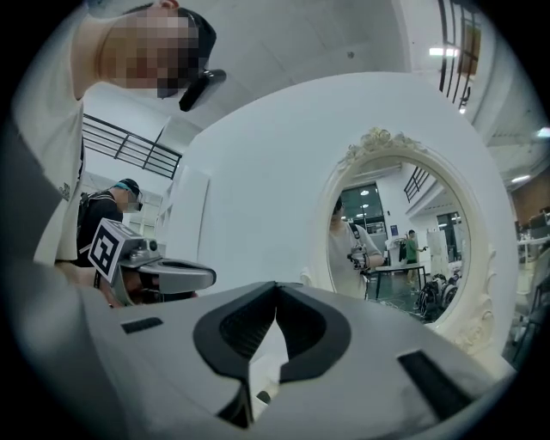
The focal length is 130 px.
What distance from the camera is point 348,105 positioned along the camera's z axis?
1.484ft

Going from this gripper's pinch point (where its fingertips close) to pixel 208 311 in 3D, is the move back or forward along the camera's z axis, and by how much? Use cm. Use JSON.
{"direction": "back", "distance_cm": 5.5}

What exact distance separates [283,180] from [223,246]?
1.697 feet

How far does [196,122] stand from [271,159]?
173.48 inches

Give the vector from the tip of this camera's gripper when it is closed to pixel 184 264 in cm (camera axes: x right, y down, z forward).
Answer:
(-14.5, 2.5, 7.8)

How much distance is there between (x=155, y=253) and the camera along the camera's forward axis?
0.550 feet

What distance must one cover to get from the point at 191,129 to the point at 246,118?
3.918 m

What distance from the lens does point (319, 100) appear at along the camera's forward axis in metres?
0.561

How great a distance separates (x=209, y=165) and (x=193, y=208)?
539 millimetres

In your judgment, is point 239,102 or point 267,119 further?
point 239,102

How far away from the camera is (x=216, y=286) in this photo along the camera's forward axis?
0.717 m

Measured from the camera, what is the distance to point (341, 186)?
15.48 inches

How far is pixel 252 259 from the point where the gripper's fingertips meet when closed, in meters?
0.517

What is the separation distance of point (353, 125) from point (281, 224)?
52.1 cm

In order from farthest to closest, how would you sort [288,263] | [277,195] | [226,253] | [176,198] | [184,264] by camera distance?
[176,198] > [226,253] > [277,195] > [288,263] > [184,264]

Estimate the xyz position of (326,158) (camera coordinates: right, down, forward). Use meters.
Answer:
(0.205, -0.235, 0.472)

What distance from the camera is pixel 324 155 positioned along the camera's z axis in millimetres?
482

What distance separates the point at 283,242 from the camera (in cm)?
51.3

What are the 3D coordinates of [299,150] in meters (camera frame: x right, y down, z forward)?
(0.112, -0.312, 0.563)

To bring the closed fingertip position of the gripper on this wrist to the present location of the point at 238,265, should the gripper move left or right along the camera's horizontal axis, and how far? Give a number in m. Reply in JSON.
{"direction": "left", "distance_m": 0.185}

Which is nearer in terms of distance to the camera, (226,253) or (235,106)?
(226,253)

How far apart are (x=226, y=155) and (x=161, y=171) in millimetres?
3140

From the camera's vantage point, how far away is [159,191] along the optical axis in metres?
2.499

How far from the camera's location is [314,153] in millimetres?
510

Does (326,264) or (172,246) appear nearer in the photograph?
(326,264)

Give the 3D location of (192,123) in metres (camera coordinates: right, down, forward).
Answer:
(-2.603, -2.946, 3.113)

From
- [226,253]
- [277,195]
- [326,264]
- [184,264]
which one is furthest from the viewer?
[226,253]
